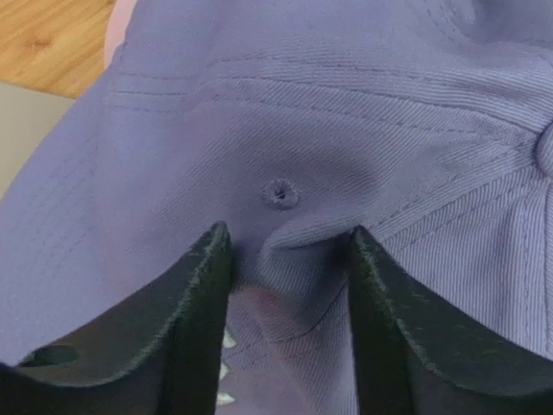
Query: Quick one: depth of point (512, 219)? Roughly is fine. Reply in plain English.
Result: The estimated depth of point (512, 219) from the camera is 15 cm.
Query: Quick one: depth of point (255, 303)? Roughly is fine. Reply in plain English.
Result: The estimated depth of point (255, 303) from the camera is 15 cm.
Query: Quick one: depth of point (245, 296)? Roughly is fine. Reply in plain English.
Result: The estimated depth of point (245, 296) from the camera is 15 cm.
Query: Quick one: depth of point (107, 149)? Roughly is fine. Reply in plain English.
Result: The estimated depth of point (107, 149) from the camera is 17 cm.
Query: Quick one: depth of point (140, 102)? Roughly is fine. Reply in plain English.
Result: The estimated depth of point (140, 102) from the camera is 17 cm.
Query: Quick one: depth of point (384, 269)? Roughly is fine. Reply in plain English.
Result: The estimated depth of point (384, 269) from the camera is 12 cm.
